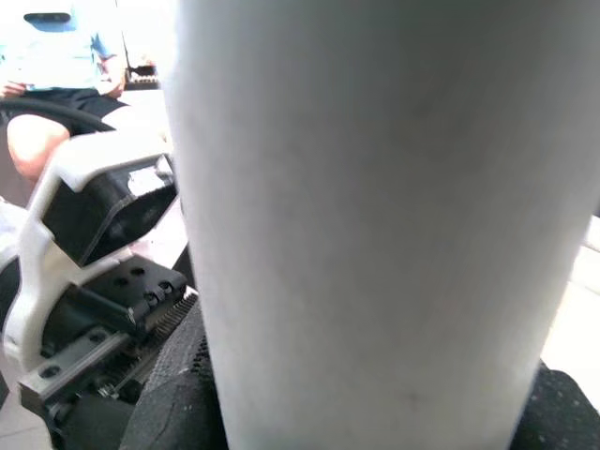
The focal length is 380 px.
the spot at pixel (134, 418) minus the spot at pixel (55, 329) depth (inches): -3.0
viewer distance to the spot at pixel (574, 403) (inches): 2.5
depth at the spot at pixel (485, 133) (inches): 1.8
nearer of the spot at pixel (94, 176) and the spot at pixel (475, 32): spot at pixel (475, 32)
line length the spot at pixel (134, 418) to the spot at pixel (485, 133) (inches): 2.5
